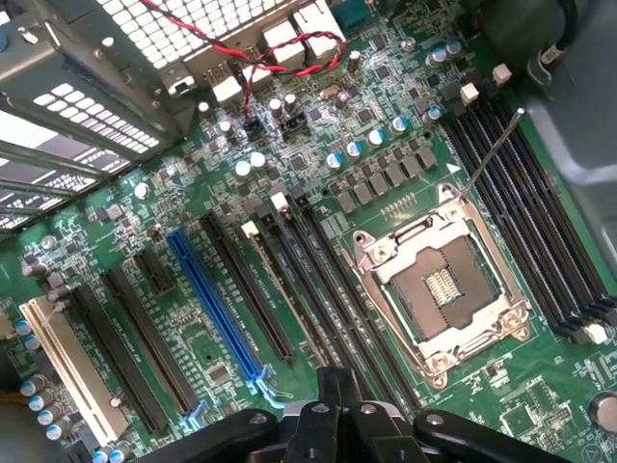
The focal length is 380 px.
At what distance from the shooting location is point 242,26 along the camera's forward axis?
0.575ft

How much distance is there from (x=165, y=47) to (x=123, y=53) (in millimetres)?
18

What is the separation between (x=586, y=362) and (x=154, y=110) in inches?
10.89

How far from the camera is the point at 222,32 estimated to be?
6.76 inches

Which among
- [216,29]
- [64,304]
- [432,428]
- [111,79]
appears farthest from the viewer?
[64,304]

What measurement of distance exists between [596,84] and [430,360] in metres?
0.159

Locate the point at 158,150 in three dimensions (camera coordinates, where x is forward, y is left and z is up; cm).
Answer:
(20.7, 8.2, 4.7)

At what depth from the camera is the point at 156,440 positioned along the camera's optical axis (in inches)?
8.39

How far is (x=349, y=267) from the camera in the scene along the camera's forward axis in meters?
0.215

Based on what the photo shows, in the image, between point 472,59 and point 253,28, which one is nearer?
point 253,28

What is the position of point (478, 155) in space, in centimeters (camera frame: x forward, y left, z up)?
(21.6, -9.8, 4.6)

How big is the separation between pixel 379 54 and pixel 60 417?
0.272 m

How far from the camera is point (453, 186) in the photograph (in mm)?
215

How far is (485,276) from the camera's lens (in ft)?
0.709

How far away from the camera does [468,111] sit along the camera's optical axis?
0.689ft

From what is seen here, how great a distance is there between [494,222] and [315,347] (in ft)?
0.411

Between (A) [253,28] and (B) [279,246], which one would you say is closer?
(A) [253,28]

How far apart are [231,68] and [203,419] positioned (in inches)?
7.57

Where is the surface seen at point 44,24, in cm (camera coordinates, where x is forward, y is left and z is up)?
(10.1, 7.1, 5.7)

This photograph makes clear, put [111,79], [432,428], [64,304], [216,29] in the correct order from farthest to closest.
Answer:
1. [64,304]
2. [216,29]
3. [111,79]
4. [432,428]

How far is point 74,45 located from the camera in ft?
0.367

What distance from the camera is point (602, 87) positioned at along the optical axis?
17.2cm

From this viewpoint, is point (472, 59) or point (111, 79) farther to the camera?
point (472, 59)
